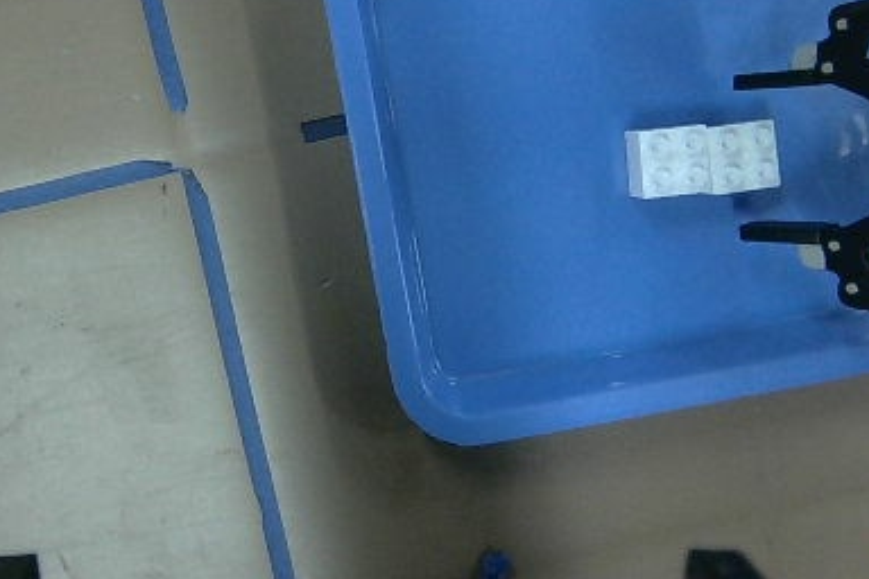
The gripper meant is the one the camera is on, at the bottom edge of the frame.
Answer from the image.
[request] Side offset from my fingertips to the blue tray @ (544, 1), in cm? Leave out the unit. Use signs: + is left.
[reply] -10.8
